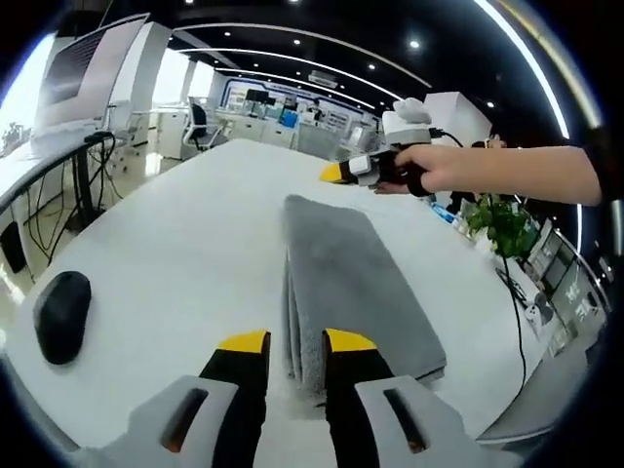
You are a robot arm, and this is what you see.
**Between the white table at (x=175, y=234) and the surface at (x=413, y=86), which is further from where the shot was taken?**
the surface at (x=413, y=86)

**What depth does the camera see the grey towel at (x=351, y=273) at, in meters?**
0.278 m

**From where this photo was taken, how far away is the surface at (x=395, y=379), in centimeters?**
5.6 cm

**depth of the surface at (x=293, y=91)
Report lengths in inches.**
212.4 in

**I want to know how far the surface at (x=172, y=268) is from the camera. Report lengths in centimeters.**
19.2 cm

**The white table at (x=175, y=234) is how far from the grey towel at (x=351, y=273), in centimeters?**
24.6 cm

